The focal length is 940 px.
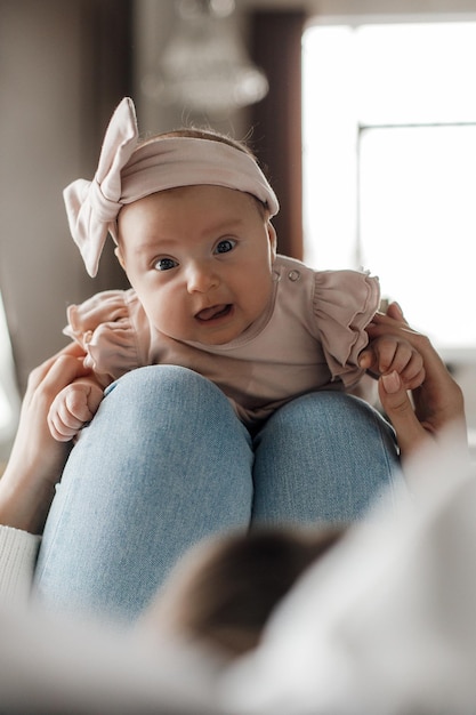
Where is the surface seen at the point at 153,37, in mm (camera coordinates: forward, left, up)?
(3955, 355, 1347)

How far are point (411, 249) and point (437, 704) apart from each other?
338 cm

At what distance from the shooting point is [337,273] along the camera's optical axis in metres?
1.03

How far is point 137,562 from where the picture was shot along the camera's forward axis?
77cm

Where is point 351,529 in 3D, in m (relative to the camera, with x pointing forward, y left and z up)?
(0.37, -0.04, -0.07)

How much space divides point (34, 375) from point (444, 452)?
0.46 metres

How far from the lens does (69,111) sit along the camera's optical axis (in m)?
3.29

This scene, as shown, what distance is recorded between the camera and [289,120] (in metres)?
3.72

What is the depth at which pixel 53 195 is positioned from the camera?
3.00 m

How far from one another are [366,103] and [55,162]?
4.61 ft

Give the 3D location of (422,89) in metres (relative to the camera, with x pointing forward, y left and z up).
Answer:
(3.85, -0.76, 1.09)

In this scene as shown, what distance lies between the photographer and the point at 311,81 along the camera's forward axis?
154 inches

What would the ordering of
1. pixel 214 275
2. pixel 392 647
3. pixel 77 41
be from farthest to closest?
pixel 77 41 → pixel 214 275 → pixel 392 647

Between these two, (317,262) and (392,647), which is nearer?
(392,647)

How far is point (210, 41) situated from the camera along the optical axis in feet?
12.5

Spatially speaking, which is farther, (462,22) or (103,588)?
(462,22)

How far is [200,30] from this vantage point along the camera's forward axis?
12.7 feet

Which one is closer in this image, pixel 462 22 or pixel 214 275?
pixel 214 275

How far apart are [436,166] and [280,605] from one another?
11.4ft

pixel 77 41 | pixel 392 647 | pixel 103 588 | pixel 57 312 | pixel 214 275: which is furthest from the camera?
pixel 77 41

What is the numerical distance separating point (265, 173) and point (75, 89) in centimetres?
241

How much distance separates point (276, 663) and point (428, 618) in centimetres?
6

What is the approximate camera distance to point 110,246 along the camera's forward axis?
3.07 m
